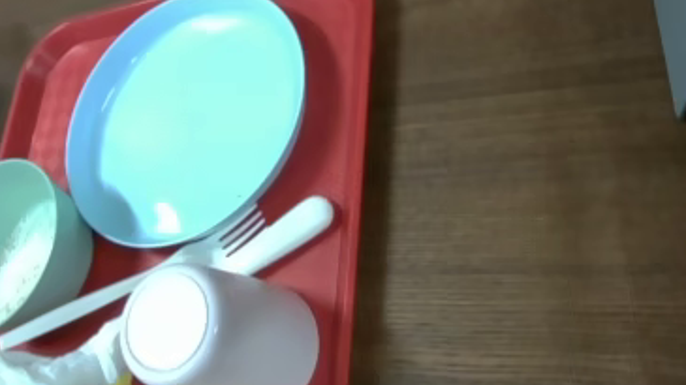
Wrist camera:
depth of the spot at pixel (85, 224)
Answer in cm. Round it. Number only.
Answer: 39
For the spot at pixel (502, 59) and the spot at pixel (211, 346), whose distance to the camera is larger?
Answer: spot at pixel (502, 59)
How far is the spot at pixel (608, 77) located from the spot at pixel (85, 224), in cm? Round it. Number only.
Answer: 32
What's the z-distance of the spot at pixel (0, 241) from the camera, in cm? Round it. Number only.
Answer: 43
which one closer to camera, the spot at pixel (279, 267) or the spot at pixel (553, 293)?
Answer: spot at pixel (553, 293)
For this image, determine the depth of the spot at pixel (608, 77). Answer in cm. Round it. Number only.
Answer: 32
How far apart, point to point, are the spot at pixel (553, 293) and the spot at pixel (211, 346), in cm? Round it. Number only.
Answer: 16
